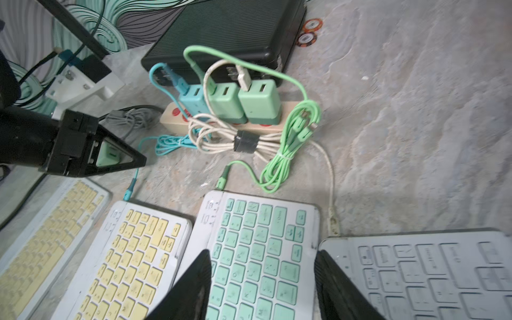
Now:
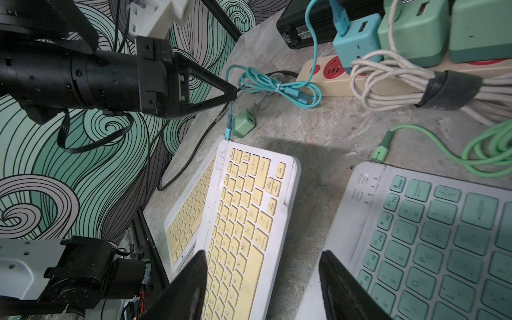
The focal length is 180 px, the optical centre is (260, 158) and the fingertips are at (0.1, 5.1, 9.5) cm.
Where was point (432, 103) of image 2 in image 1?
[239, 149]
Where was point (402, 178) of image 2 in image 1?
[232, 200]
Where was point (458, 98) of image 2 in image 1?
[250, 147]
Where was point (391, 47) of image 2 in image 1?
[211, 112]
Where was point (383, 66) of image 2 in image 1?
[206, 125]
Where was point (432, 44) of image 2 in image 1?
[236, 112]
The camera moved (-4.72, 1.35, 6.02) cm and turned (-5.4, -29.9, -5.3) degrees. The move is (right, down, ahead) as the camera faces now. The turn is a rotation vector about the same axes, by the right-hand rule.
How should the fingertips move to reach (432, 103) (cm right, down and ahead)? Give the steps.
Same point in image 1: (239, 149)
Lens distortion: small
Without the rotation = (239, 149) rotated by (5.4, 29.9, 5.3) degrees = (339, 133)
Parallax in x = 339 − 432 = -93 px
Pixels from centre = 339 − 260 = 79 px
Depth = (focal length × move right − pixels from centre × move ahead) ÷ parallax = (180 × (-4.72) − 79 × 6.02) ÷ (-93) = (-849.6 − 475.58) ÷ (-93) = -1325.18 ÷ (-93) = 14.2 cm
Right of the camera ≈ 13.6 cm
Down from the camera ≈ -4.1 cm
Offset = (right, down, depth) − fingertips = (13.6, -4.1, 14.2) − (0.1, 5.1, 9.5) = (13.5, -9.2, 4.7) cm
Is that point where the fingertips would close? no
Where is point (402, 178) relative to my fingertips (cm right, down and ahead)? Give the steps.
Same point in image 1: (232, 200)
Lens distortion: small
Without the rotation = (232, 200) rotated by (5.4, 29.9, 5.3) degrees = (326, 186)
Parallax in x = 326 − 402 = -76 px
Pixels from centre = 326 − 260 = 66 px
Depth = (focal length × move right − pixels from centre × move ahead) ÷ parallax = (180 × (-4.72) − 66 × 6.02) ÷ (-76) = (-849.6 − 397.32) ÷ (-76) = -1246.92 ÷ (-76) = 16.4 cm
Right of the camera = (x − centre x) × depth ÷ focal length = (402 − 260) × 16.4 ÷ 180 = 12.9 cm
Down from the camera = (y − centre y) × depth ÷ focal length = (178 − 158) × 16.4 ÷ 180 = 1.8 cm
Offset = (right, down, depth) − fingertips = (12.9, 1.8, 16.4) − (0.1, 5.1, 9.5) = (12.8, -3.3, 6.9) cm
Is that point where the fingertips would close? no
